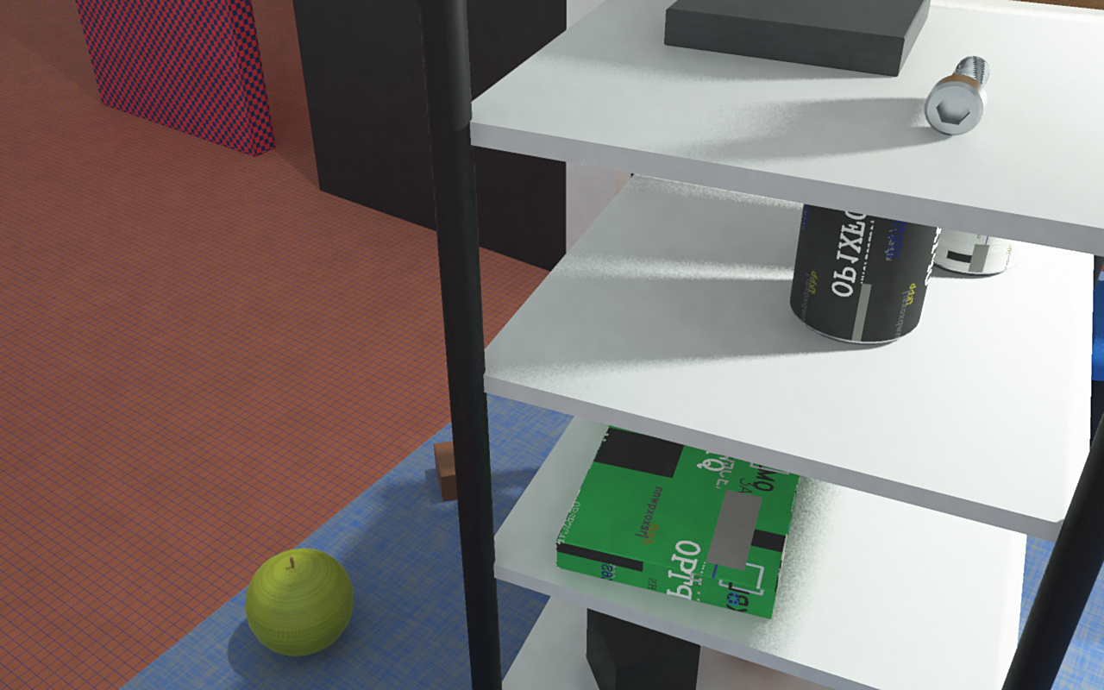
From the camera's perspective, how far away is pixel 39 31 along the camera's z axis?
4.005 meters

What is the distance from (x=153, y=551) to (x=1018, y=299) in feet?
4.953

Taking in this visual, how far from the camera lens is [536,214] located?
7.969 feet

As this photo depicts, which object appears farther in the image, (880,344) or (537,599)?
(537,599)

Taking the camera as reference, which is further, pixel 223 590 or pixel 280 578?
pixel 223 590

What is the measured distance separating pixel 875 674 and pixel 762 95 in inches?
12.61

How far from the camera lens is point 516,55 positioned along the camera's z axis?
88.33 inches

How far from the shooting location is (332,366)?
7.147 feet

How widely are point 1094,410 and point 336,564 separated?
24.75 inches

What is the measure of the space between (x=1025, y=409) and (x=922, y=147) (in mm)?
166

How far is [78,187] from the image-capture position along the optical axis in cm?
288.5

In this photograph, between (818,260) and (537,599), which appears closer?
(818,260)

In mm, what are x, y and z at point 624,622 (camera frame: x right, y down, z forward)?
(50, 190, 719)

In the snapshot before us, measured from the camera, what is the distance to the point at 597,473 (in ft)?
2.235

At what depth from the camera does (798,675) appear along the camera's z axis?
0.591 metres

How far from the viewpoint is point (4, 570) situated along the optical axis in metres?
1.714

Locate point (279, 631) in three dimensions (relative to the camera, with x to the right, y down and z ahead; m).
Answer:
(-0.194, 0.204, 0.745)
